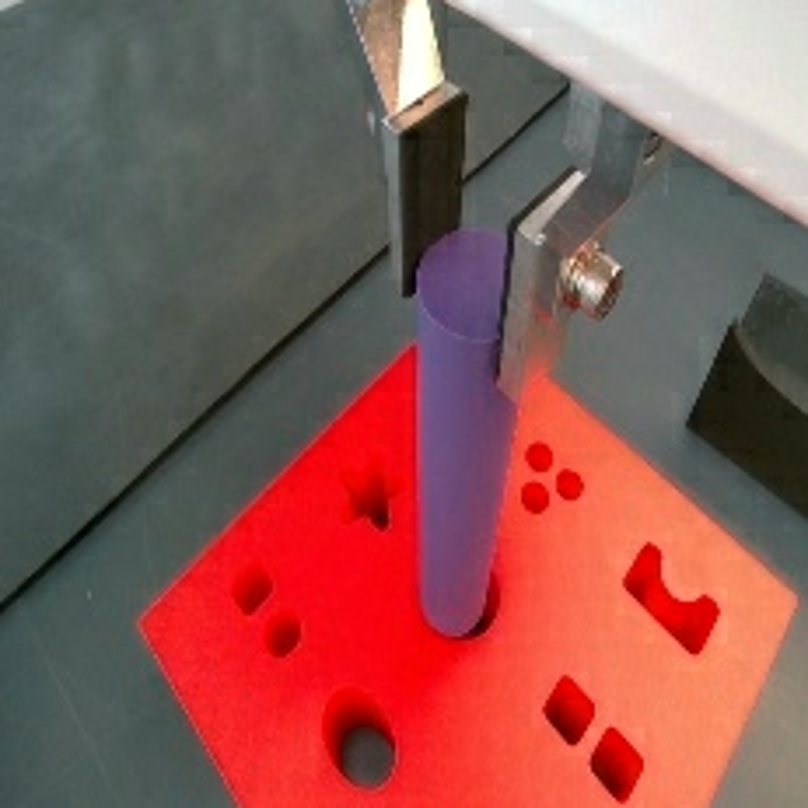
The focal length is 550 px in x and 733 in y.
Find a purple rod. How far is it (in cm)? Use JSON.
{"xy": [466, 424], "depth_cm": 16.0}
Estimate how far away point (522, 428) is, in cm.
31.7
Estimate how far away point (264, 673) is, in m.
0.254
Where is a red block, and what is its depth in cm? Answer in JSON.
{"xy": [624, 659], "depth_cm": 25.7}
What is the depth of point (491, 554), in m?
0.222
